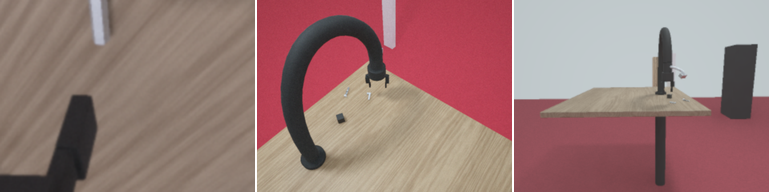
(1) Report the depth value at pixel 113,108.
A. 9.6 inches
B. 1.9 inches
C. 3.2 inches
D. 5.5 inches
Solution: A. 9.6 inches
(2) Work out how far pixel 145,59 is from the camera's viewpoint.
A. 5.9 inches
B. 8.4 inches
Solution: B. 8.4 inches
(3) Pixel 250,91: more than 10 inches from the lens or not?
A. Yes
B. No
Solution: B. No
